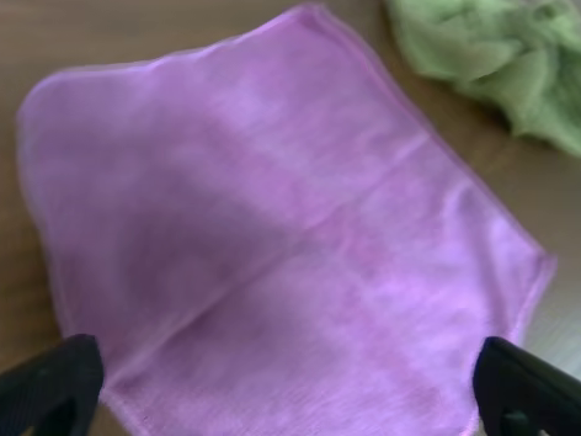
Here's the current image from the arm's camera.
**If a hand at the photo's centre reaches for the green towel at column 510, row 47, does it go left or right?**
Right

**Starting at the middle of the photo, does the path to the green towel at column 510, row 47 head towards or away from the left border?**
Away from

